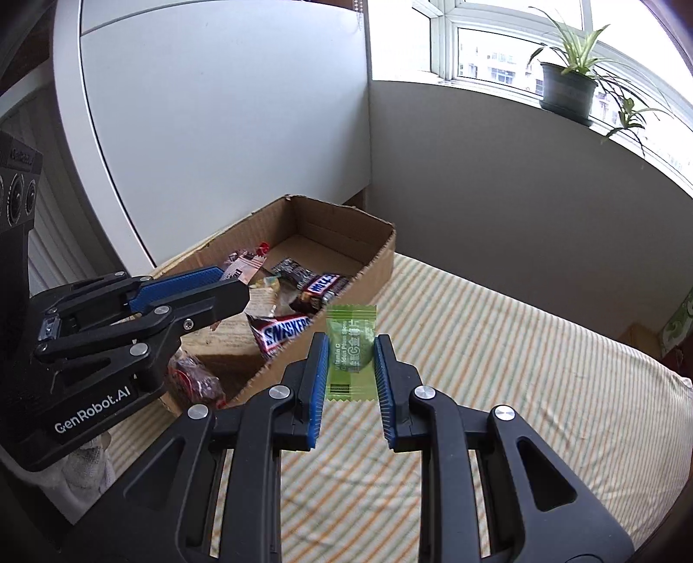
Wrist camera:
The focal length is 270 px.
Which of these two is further from the camera: the surface at (566, 301), the surface at (309, 252)?
The surface at (566, 301)

Please determine how far apart the surface at (364, 417) and the surface at (442, 341) are. I need it in cm.
Approx. 10.0 cm

Which has the larger distance to the camera, the surface at (119, 290) or the surface at (423, 133)?
The surface at (423, 133)

What's the camera's distance to the surface at (442, 341) (cm)?
Approx. 23.2 cm

If you stretched a string from the surface at (197, 344) straight to the surface at (309, 252), how long would it be (cm)?
Approx. 18.0 cm

depth from camera for the surface at (197, 344)
I need it in cm.
Approx. 19.2 cm

At what distance from the camera does the surface at (364, 417) appear (cm)?
Approx. 18.8 cm

